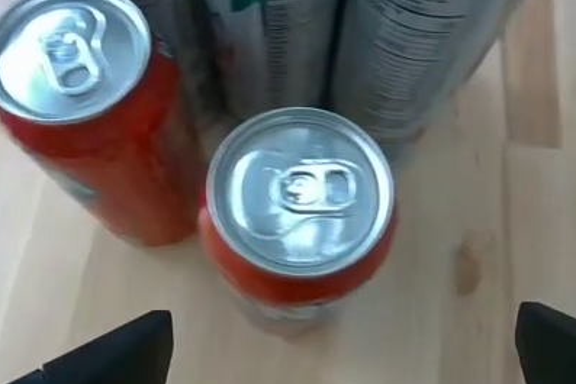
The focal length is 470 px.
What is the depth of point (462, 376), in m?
0.289
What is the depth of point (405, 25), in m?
0.163
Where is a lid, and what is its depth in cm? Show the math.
Position in the image: (298, 180)
Edges: (208, 192), (392, 192)
Apparent size = 392 - 208 = 184 px
Physical size: about 5.5 cm
Depth = focal length * physical size / apparent size = 470 * 5.5 / 184 = 14.0 cm
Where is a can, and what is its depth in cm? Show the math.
Position in the image: (76, 71)
Edges: (37, 161), (178, 69)
Apparent size = sqrt((178 - 37)^2 + (161 - 69)^2) = 168 px
Physical size: about 5.7 cm
Depth = focal length * physical size / apparent size = 470 * 5.7 / 168 = 15.9 cm
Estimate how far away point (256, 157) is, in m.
0.143
